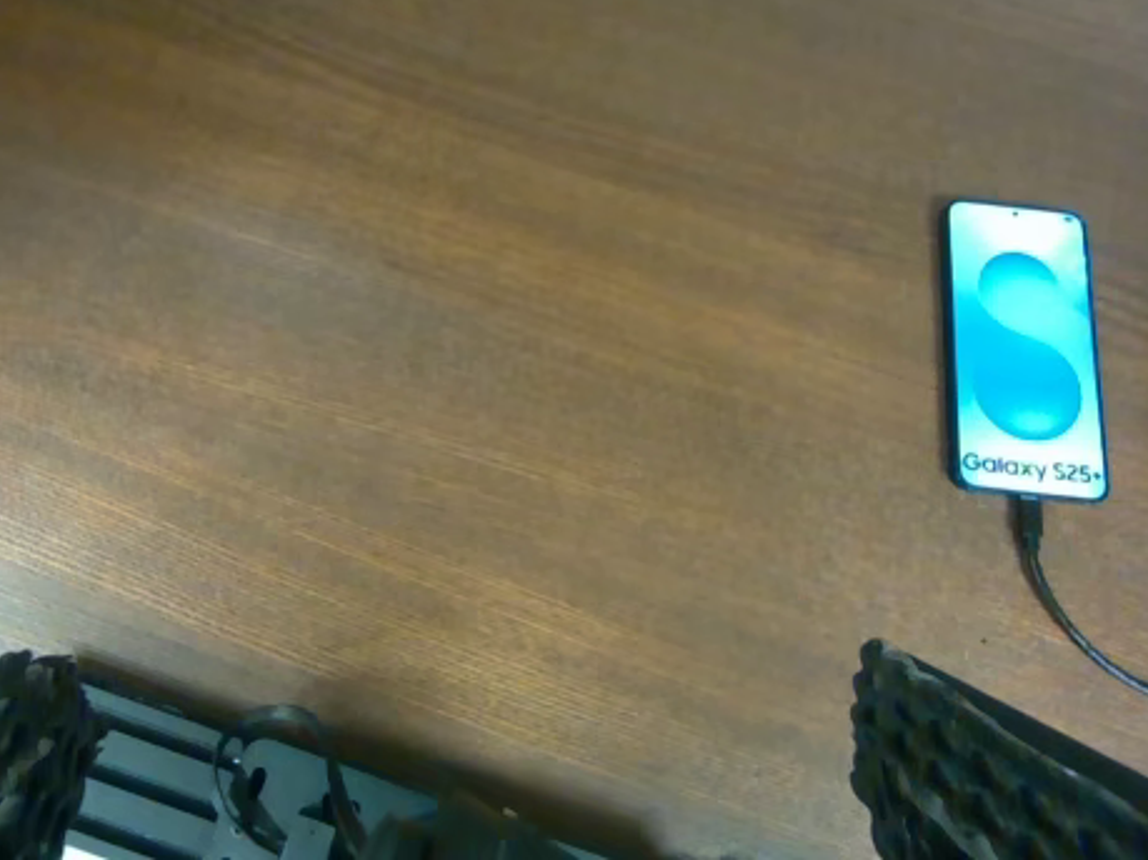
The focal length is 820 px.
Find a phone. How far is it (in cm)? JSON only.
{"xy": [1019, 296], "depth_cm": 42.0}
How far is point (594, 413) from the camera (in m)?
0.401
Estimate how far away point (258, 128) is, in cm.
43.3
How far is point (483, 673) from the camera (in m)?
0.368
